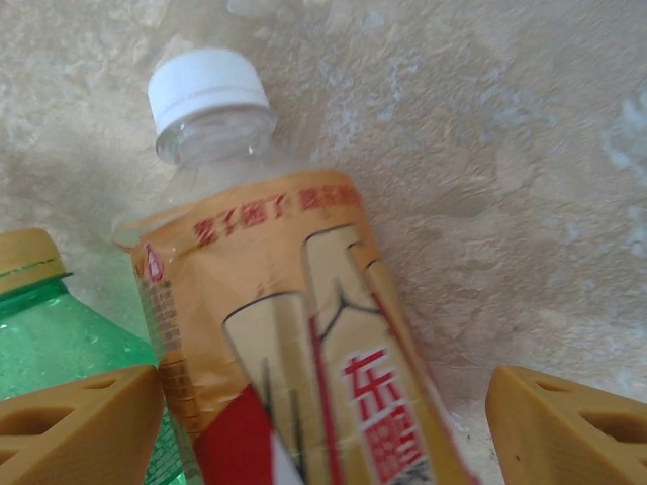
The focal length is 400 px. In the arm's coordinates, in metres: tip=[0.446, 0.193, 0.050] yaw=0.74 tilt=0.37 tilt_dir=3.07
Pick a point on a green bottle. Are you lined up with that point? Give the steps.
Green bottle: at (57, 343)
Going straight down, the gripper lands at: (323, 383)
Offset right in the image ≈ -0.083 m
Offset up in the image ≈ -0.002 m
Image right, in the arm's axes = (cos(yaw), sin(yaw)) = (cos(0.74), sin(0.74)) = (0.738, 0.674)
Image up, in the arm's axes = (-sin(yaw), cos(yaw)) = (-0.674, 0.738)
Move = offset right × image right + offset up × image up = -0.083 × (0.738, 0.674) + (-0.002) × (-0.674, 0.738) = (-0.060, -0.057) m
New position = tip + move = (0.446, 0.193) + (-0.060, -0.057) = (0.386, 0.136) m
Length of the move = √((-0.060)² + (-0.057)²) = 0.083 m
Lined up (within 0.02 m)? 0.083 ≥ 0.02, so no
